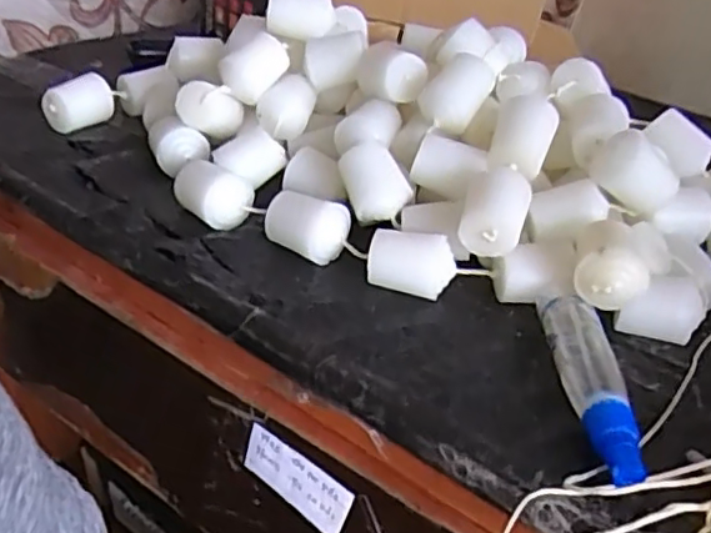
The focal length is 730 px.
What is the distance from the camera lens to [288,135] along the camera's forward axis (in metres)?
0.531

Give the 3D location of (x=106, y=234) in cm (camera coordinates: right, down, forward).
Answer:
(-15.5, -2.0, 45.5)

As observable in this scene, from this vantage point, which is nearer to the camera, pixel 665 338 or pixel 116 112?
pixel 665 338

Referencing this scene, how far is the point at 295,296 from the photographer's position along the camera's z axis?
0.415 meters

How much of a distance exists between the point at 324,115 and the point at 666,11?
49.3 centimetres

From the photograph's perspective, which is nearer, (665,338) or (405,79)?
(665,338)

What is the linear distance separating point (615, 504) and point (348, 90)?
0.363 metres

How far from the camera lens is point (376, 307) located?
418mm

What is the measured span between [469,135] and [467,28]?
0.252 ft

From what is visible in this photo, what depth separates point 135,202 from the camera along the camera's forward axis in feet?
1.587

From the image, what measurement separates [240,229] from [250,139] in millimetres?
71

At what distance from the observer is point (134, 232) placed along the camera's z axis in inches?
17.78

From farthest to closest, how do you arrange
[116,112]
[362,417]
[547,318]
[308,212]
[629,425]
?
[116,112] > [308,212] > [547,318] > [362,417] > [629,425]

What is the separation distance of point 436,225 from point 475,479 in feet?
0.544

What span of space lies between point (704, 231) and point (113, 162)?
16.06 inches

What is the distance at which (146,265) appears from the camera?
43.2 centimetres

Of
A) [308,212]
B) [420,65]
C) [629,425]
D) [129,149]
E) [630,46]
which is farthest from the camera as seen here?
[630,46]

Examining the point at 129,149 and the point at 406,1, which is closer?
the point at 129,149

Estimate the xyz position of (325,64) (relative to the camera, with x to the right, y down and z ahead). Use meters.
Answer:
(-0.022, -0.151, 0.545)

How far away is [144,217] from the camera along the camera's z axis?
0.468 meters

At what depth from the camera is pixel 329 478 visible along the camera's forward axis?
0.375 m

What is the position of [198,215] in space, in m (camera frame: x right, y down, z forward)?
(-0.104, -0.034, 0.480)

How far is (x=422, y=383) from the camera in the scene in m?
0.361
